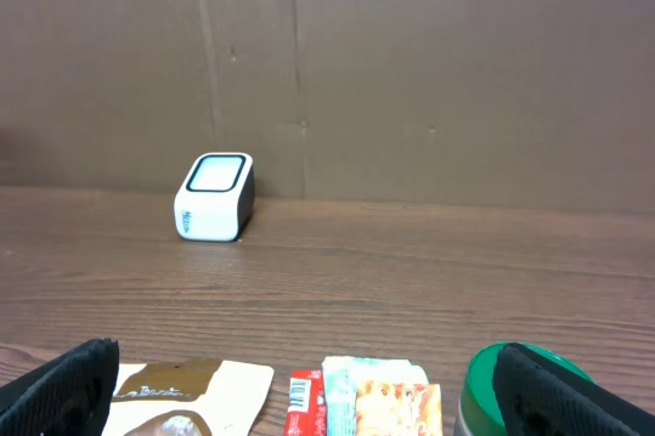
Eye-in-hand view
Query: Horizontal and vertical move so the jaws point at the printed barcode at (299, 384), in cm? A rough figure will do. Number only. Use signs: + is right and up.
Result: [-1, -17]
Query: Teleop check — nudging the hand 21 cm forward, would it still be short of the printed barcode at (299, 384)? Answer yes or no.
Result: no
